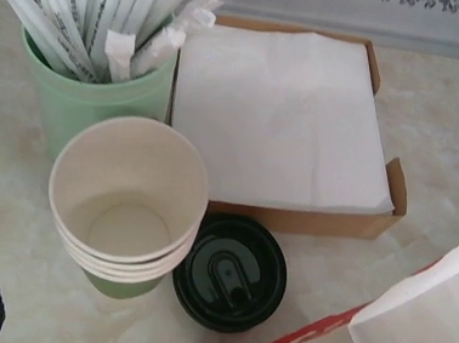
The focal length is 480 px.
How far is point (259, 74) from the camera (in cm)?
47.8
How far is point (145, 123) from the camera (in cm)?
28.9
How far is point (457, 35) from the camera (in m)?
0.646
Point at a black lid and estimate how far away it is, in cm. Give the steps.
Pixel: (232, 275)
Edge pixels: (203, 325), (263, 227)
Apparent span = √((263 − 203)² + (325 − 227)²) = 115 px
Real span ≈ 9.1 cm
Depth = focal length × real span / apparent span = 480 × 9.1 / 115 = 38.0 cm
